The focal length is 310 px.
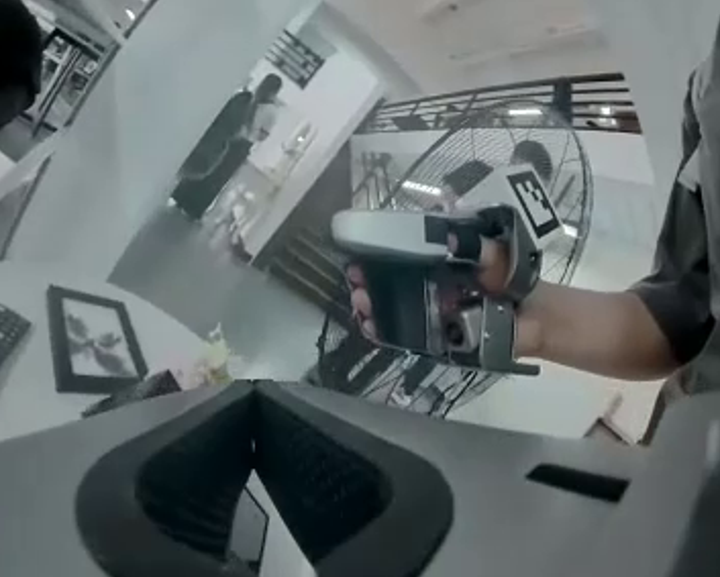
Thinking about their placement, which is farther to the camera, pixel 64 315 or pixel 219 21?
pixel 219 21

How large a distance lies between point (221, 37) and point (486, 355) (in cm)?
62.1

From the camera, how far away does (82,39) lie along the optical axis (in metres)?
0.903

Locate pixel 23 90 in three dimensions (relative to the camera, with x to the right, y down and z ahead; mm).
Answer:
(-1570, -939, 693)

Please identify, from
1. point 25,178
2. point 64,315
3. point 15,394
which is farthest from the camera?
point 25,178

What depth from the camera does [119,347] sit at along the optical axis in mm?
302

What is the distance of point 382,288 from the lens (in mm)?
233

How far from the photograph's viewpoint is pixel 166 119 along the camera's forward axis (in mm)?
426

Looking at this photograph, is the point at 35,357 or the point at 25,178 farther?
the point at 25,178

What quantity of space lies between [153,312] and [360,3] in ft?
17.662

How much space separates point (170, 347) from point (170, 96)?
448 millimetres

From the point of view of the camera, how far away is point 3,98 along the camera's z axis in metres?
0.623

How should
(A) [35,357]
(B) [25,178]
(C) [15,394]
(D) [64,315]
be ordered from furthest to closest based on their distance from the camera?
(B) [25,178]
(D) [64,315]
(A) [35,357]
(C) [15,394]

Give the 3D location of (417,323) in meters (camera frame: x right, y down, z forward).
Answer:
(0.042, 0.026, 0.243)

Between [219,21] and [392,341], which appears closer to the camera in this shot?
[392,341]

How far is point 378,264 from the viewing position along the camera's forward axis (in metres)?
0.229

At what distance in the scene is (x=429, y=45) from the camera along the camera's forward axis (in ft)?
14.036

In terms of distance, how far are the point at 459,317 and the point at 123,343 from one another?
1.212ft

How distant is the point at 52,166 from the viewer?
1.144 ft

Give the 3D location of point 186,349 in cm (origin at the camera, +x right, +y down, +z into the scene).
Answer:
(-25.2, 10.3, 41.8)

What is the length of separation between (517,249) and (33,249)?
0.770m

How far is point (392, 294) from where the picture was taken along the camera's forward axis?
236 mm

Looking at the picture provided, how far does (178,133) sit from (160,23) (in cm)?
21.8
